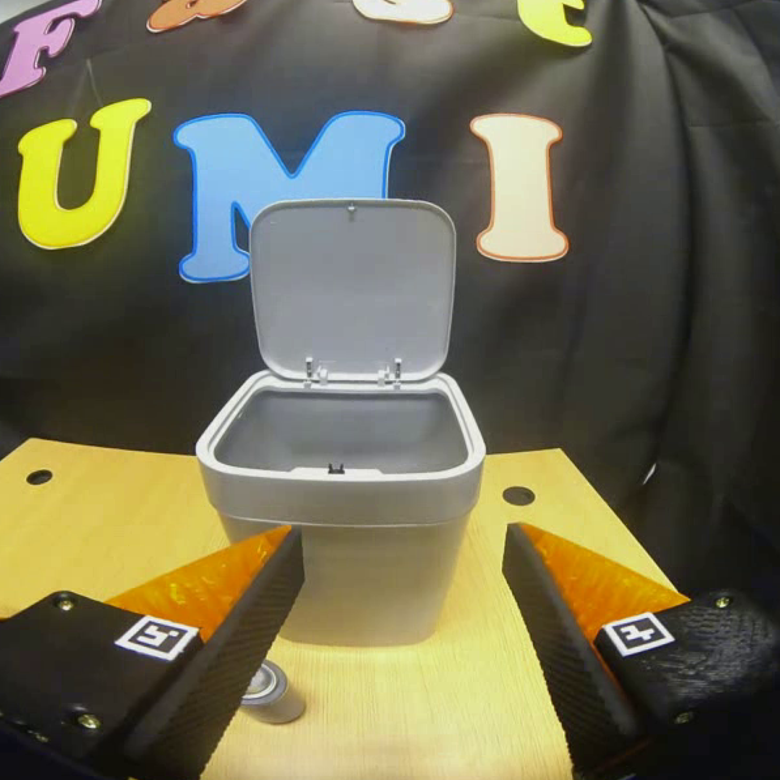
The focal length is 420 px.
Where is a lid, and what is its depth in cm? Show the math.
Location: (349, 258)
Opposite edges: (252, 290), (452, 290)
Apparent size = 452 - 252 = 200 px
Real size ≈ 19.7 cm
Distance = focal length × real size / apparent size = 420 × 19.7 / 200 = 41.4 cm
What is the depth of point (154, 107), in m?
0.472
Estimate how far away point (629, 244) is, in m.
0.736
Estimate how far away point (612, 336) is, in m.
0.787
